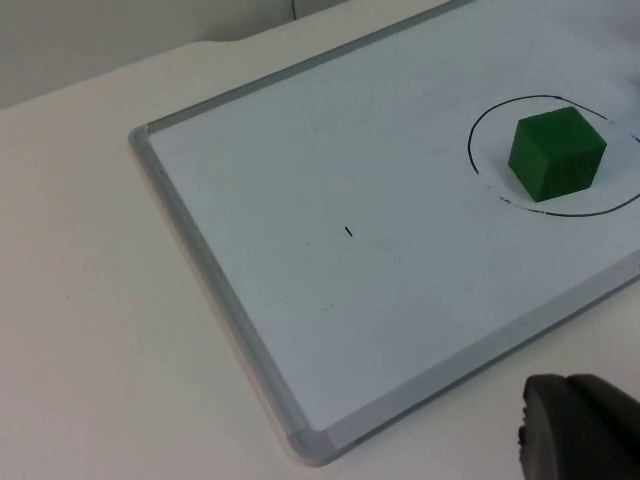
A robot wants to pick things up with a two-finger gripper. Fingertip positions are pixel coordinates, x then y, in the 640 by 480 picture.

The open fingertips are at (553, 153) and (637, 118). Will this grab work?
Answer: No

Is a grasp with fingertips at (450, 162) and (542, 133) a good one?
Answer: No

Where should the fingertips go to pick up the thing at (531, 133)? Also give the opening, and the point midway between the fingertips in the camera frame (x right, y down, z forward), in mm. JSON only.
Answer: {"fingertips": [[502, 150], [607, 171]], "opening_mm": 83, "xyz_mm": [189, -74, 509]}

